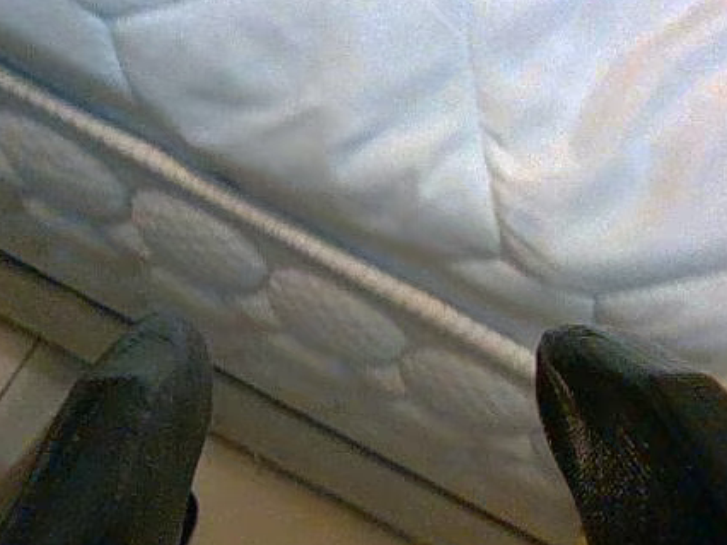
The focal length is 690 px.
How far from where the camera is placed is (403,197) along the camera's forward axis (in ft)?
0.78

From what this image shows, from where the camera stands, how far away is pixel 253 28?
0.22 metres

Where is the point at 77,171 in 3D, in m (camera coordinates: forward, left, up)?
(0.294, 0.125, 0.043)

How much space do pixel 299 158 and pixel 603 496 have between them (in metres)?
0.17

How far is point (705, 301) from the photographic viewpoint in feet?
0.75

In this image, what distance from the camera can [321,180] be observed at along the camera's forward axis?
0.24 m

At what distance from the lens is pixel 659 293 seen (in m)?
0.23

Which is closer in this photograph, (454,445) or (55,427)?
(55,427)

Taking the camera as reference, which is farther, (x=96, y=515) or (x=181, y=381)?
(x=181, y=381)

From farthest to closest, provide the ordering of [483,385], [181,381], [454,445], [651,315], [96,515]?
[454,445]
[483,385]
[651,315]
[181,381]
[96,515]

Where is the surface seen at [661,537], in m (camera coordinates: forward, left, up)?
(0.071, -0.030, -0.027)

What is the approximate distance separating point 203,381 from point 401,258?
167mm

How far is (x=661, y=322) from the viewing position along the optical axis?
236 mm

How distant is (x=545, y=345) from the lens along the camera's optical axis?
10.3cm

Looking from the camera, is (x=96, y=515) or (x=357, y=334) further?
(x=357, y=334)

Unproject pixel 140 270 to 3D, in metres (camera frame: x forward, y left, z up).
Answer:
(0.346, 0.114, 0.000)

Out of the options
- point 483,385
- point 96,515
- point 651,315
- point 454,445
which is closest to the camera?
point 96,515

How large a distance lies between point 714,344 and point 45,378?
2.001 feet

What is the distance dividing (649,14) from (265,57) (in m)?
0.12

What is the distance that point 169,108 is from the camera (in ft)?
0.79

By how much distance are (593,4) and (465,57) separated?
0.144ft

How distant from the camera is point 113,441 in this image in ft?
0.21

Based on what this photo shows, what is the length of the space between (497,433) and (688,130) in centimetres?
15.8
